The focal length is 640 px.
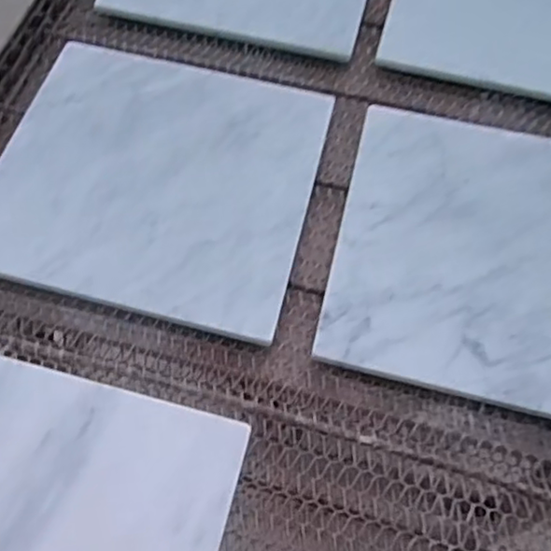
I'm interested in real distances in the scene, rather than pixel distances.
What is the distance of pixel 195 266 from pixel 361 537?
260mm

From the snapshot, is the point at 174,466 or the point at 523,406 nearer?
the point at 174,466

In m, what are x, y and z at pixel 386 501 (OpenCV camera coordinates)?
(0.084, 0.173, 0.488)

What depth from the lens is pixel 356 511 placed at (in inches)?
19.02

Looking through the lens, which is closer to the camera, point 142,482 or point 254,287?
point 142,482

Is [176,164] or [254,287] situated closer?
[254,287]

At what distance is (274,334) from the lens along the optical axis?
1.779ft

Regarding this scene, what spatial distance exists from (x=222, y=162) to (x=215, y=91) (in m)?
0.103

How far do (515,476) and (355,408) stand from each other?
0.426ft

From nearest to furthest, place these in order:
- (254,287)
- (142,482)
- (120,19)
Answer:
(142,482) < (254,287) < (120,19)

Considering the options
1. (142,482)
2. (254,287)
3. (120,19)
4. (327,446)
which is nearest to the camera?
(142,482)

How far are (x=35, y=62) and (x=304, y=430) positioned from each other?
0.501 m

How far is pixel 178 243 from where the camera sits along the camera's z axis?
0.572 meters

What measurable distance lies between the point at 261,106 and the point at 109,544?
0.452m

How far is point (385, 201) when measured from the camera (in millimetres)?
627

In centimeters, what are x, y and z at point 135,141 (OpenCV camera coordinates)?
(-14.0, -13.3, 63.4)

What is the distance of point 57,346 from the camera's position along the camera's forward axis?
1.732 ft

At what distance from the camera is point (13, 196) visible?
58.6 cm

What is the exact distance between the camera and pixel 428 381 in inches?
20.84

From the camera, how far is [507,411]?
0.538 meters

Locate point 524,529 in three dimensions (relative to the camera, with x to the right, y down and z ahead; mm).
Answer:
(185, 191, 487)

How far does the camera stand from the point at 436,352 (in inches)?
21.26

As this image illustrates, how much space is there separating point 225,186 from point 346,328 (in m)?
0.179
